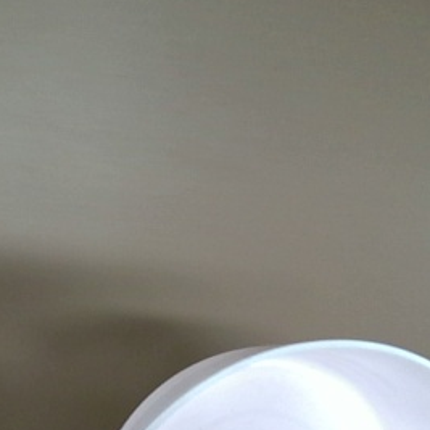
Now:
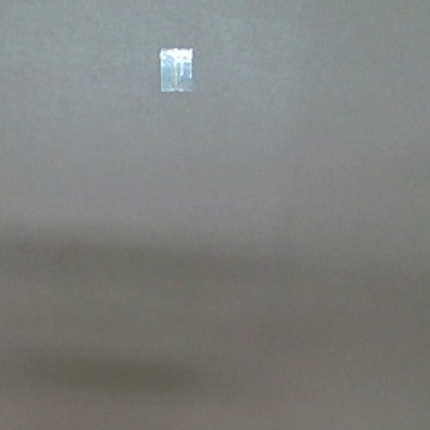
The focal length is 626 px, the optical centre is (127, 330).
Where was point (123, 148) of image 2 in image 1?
out of view
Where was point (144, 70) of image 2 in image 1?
out of view
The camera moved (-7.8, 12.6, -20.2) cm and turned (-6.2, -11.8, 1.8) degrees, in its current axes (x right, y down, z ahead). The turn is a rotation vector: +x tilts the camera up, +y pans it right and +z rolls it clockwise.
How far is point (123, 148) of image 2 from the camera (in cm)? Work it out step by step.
In image 1: out of view, so can't triangulate
Depth ≈ 48.6 cm
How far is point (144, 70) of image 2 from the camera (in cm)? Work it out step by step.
In image 1: out of view, so can't triangulate
Depth ≈ 46.8 cm
